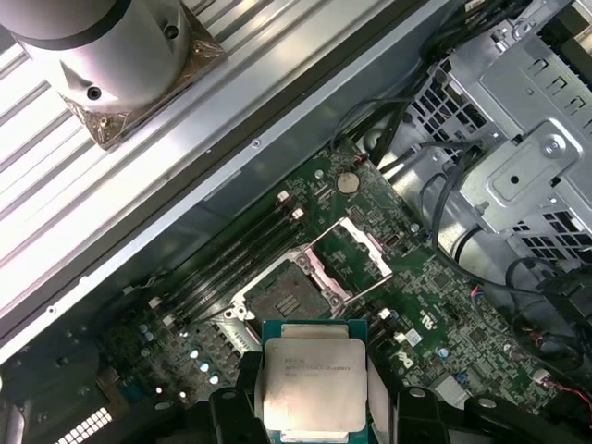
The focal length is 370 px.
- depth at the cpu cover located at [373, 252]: 289 millimetres
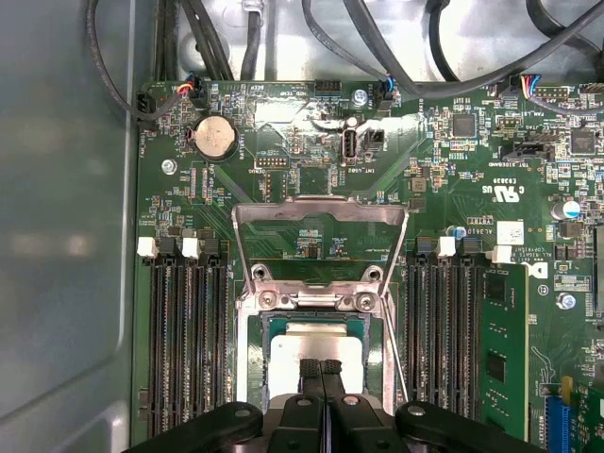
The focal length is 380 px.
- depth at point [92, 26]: 146 millimetres
